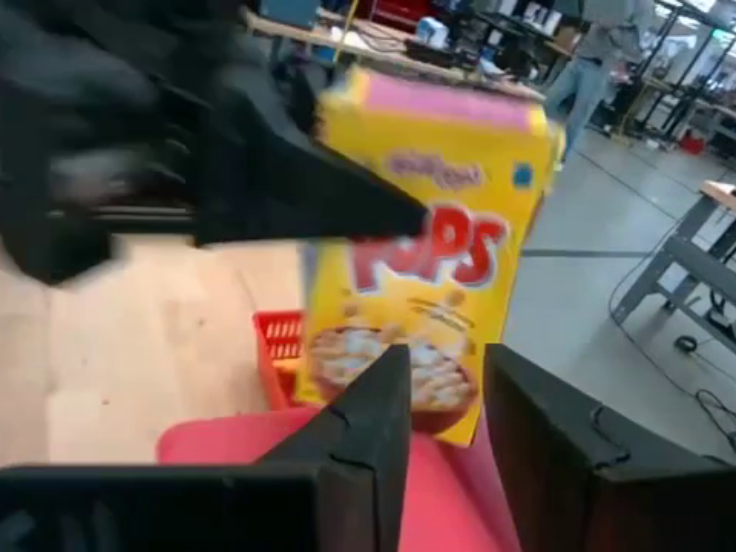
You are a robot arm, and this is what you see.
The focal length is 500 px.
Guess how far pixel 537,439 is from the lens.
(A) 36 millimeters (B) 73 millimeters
(B)

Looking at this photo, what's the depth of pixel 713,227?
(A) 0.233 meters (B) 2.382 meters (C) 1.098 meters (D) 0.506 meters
(B)

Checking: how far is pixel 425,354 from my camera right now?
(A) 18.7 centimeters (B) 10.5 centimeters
(A)

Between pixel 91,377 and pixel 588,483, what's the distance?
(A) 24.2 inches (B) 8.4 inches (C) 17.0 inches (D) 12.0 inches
(C)

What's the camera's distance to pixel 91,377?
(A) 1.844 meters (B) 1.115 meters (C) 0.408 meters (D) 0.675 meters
(C)

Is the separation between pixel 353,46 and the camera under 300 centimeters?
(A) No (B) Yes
(B)

